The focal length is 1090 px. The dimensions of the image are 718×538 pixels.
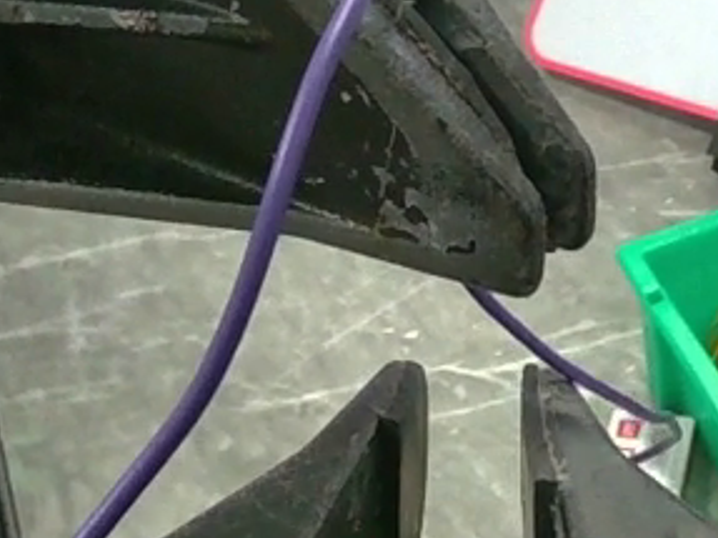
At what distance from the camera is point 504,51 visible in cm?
11.1

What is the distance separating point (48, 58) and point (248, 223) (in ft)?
0.111

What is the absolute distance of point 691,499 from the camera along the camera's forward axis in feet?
1.511

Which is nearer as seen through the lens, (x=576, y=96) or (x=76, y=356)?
(x=76, y=356)

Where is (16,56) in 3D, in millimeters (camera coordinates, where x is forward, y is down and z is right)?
(141, -26, -42)

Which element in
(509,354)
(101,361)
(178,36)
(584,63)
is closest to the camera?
(178,36)

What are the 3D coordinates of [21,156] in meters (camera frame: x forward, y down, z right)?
(0.142, -0.014, -0.041)

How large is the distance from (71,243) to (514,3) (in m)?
0.338

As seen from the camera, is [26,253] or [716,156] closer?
[716,156]

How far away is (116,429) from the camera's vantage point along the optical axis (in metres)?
0.577

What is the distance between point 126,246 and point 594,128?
0.952ft

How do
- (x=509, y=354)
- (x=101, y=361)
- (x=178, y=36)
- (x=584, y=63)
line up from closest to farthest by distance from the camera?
(x=178, y=36) → (x=509, y=354) → (x=101, y=361) → (x=584, y=63)

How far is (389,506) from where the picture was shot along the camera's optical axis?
11.3cm

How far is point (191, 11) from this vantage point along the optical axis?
0.374ft

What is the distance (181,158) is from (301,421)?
16.82 inches

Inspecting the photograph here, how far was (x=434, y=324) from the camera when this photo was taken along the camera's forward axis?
22.50 inches

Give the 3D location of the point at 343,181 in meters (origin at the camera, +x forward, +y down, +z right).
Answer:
(0.116, -0.009, -0.001)

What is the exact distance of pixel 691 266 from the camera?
0.475 meters

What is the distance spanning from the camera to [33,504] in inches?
21.89

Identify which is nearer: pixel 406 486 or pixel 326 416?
pixel 406 486

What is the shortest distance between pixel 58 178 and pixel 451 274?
5.3 centimetres

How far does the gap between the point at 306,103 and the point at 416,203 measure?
1.6cm

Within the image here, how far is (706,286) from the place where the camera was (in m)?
0.486
